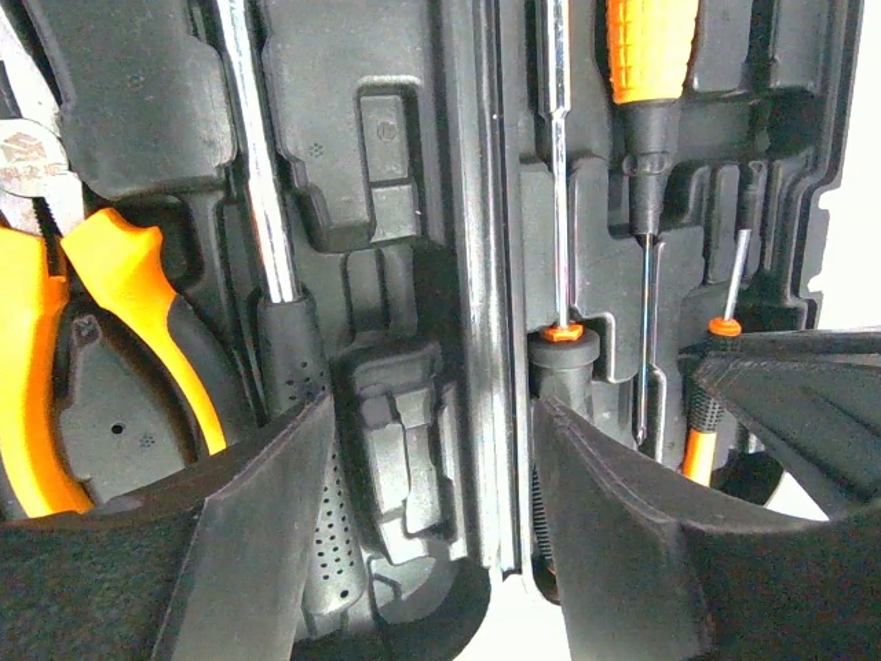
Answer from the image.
is the fat orange-handled screwdriver at pixel <650, 30> on the gripper's right side
yes
please estimate depth for the fat orange-handled screwdriver at pixel <650, 30>
(Unit: millimetres) Leave out the unit.
156
